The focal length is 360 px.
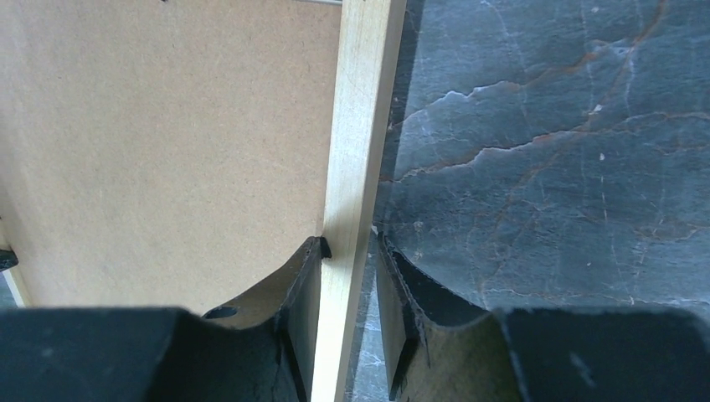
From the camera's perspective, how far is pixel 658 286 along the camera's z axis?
0.12 m

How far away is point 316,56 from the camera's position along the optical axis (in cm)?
13.1

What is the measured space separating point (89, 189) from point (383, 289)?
0.716ft

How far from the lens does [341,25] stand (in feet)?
0.40

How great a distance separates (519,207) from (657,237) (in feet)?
0.13

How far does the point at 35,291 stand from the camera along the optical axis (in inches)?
13.53

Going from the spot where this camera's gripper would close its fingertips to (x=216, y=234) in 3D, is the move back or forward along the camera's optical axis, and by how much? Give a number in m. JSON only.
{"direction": "forward", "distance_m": 0.044}

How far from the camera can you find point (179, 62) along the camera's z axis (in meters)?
0.16

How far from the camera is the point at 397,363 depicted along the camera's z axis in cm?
7.9

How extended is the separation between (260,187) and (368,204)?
5.4 cm

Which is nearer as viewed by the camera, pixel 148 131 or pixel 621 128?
pixel 621 128

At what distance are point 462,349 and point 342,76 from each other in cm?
10.6

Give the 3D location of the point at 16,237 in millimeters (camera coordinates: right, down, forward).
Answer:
(-293, 31, 313)

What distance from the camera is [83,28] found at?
0.18m

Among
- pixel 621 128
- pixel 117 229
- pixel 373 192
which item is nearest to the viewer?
pixel 621 128

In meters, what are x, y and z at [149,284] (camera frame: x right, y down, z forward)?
(-0.139, 0.056, 0.245)

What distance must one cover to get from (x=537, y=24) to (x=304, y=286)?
0.319 feet

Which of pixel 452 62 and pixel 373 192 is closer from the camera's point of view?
pixel 452 62

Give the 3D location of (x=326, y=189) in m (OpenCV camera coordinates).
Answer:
(-0.011, -0.005, 0.149)

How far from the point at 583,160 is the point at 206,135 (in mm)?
153

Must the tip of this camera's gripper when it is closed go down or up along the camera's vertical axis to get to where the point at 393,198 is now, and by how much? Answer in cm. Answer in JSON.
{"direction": "up", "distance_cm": 1.8}

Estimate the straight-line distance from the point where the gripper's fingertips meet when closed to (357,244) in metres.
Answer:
0.005

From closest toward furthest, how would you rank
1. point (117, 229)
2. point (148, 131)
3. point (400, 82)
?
point (400, 82)
point (148, 131)
point (117, 229)

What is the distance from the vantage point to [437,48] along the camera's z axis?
11.5 centimetres

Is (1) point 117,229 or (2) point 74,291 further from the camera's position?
(2) point 74,291

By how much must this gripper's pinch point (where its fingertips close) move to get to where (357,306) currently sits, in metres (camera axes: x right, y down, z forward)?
(0.004, 0.033, 0.024)

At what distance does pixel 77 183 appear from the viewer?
237mm
